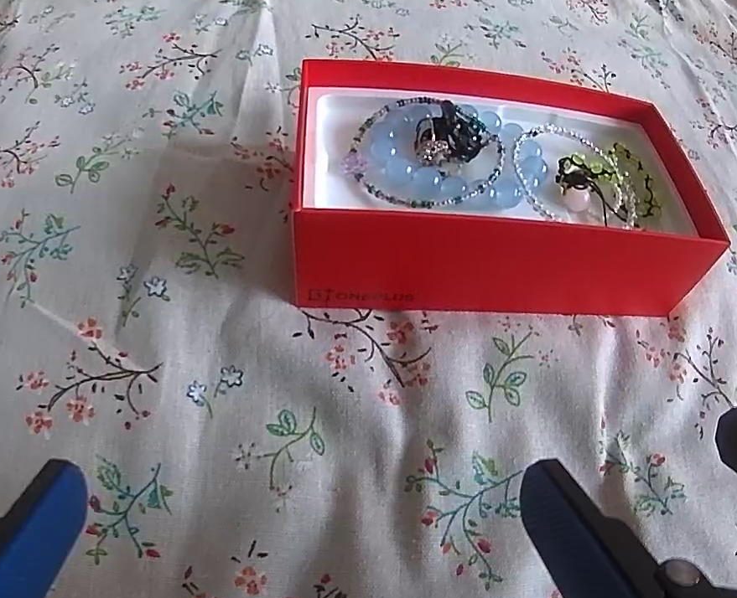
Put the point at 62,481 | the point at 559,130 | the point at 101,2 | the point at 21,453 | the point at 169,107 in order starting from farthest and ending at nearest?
the point at 101,2 > the point at 169,107 > the point at 559,130 > the point at 21,453 > the point at 62,481

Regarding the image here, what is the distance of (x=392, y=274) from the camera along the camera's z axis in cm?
18.8

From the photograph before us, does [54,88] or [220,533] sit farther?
[54,88]

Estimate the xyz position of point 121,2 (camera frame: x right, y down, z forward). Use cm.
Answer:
(-17.7, -22.9, 31.1)

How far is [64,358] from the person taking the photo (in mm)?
177

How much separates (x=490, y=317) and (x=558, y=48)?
0.733 feet

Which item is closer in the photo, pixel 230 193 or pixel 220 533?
pixel 220 533

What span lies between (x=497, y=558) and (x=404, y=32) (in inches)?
11.60

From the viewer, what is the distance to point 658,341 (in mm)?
213

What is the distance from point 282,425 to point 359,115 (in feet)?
0.428

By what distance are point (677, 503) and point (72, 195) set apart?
1.004 ft

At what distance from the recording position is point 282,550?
15.7 centimetres

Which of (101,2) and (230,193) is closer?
(230,193)

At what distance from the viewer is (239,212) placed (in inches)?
8.79

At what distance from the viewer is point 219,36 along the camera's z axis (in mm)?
280

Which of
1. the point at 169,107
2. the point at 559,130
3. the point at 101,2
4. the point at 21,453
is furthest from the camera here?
the point at 101,2

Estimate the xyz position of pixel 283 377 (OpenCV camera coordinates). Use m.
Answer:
(-0.031, 0.029, 0.189)

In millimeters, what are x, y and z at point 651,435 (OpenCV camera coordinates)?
(124, 56, 192)

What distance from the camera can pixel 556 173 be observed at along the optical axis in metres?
0.204

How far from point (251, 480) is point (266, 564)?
3.1 centimetres

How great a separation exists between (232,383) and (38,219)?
0.130m

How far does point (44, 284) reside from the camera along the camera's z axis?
0.192 m

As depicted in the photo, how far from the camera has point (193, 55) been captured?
0.271 metres
